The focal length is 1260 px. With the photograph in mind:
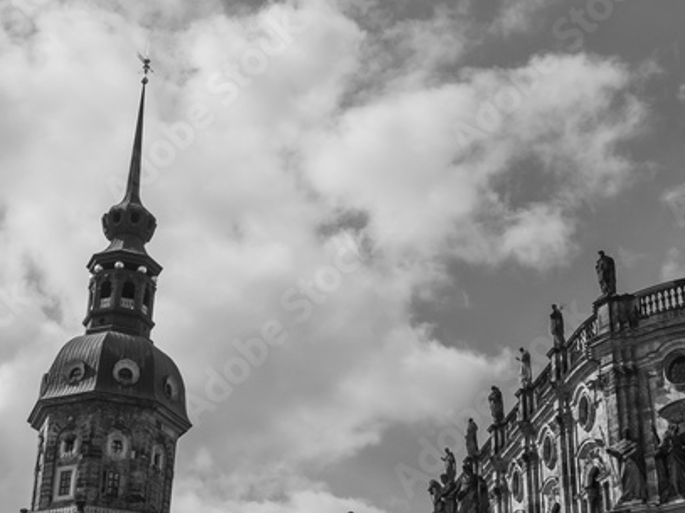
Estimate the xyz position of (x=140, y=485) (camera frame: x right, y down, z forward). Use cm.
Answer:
(-1109, 1253, 7048)

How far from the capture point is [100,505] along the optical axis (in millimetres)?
68867

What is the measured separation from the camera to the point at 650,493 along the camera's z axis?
30.6 meters

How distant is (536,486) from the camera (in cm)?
4954

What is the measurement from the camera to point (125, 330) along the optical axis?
75748 millimetres

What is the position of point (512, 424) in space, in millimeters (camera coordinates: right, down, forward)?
(6944, 6829, 51854)

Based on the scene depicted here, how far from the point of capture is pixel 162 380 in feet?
242

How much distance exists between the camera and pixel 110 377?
72023 millimetres

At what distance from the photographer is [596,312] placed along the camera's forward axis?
44.2 meters

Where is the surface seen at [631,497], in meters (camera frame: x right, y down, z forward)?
(6.54, 5.41, 28.75)

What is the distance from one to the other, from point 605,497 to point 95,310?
41.7 metres

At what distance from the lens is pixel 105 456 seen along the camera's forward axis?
7022 centimetres

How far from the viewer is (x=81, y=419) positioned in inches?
2800
